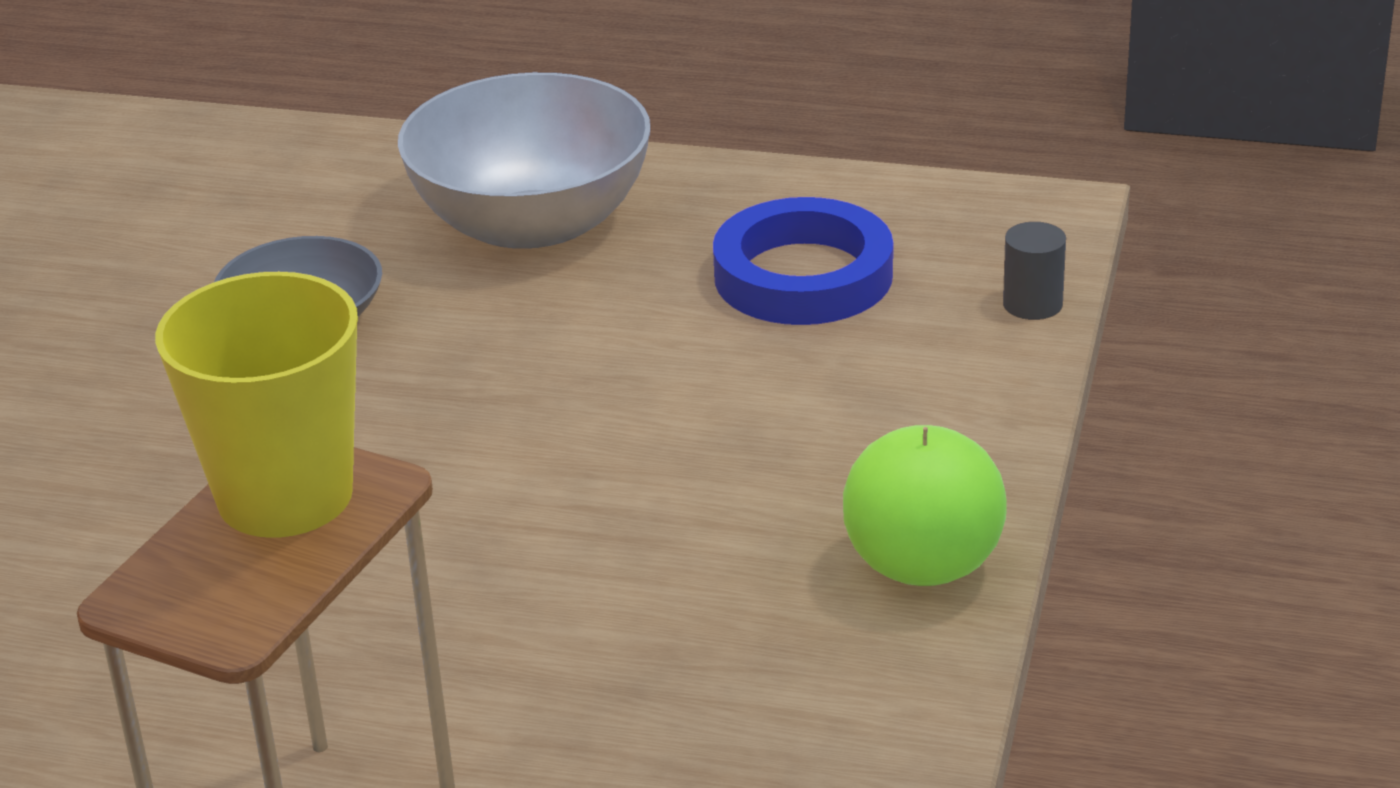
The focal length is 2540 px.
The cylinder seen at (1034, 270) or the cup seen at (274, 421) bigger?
the cup
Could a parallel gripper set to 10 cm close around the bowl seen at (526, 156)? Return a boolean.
false
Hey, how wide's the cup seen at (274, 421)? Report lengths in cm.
around 7 cm
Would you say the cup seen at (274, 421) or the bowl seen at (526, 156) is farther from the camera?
the bowl
